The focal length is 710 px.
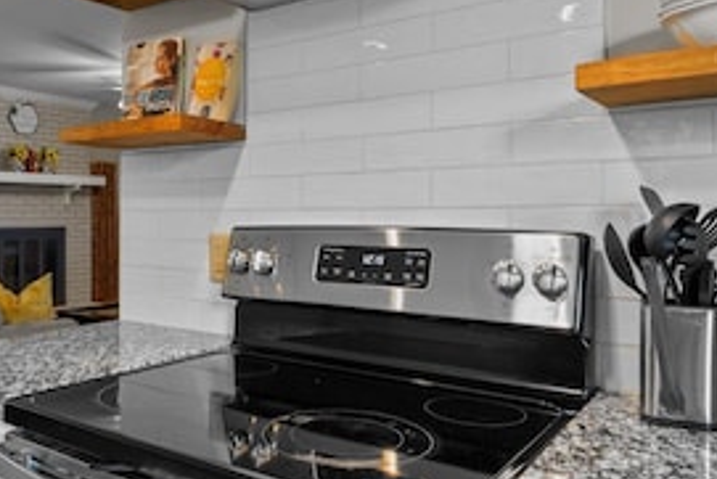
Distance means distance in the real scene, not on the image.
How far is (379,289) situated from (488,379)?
10.0 inches

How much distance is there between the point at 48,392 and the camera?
1122mm

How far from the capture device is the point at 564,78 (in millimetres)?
1340

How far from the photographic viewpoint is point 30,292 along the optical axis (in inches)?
162

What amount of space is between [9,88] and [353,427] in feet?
20.4

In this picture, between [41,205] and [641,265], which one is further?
[41,205]

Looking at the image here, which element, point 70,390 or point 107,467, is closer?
point 107,467

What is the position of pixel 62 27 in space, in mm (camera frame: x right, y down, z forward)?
(-1927, -1371, 4305)

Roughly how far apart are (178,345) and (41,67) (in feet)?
15.2

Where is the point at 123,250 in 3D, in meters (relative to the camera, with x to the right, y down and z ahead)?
(-0.68, 0.03, 1.93)

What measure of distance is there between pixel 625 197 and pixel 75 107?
6585 mm

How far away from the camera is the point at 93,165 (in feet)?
22.7

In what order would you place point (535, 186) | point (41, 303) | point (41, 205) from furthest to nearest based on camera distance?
1. point (41, 205)
2. point (41, 303)
3. point (535, 186)

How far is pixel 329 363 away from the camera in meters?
1.43

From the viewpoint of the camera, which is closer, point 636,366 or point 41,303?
point 636,366

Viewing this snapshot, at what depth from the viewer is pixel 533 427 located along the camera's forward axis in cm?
108

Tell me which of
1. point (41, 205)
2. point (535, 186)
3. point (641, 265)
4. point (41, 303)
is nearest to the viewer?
point (641, 265)

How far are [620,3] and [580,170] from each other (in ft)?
0.95

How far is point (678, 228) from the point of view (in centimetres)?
108

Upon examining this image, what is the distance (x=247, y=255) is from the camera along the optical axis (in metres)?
1.54

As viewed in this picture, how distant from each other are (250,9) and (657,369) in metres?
1.18

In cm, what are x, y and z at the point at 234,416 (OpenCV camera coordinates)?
(-20, 27, 107)

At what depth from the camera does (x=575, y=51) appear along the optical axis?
1.33 metres
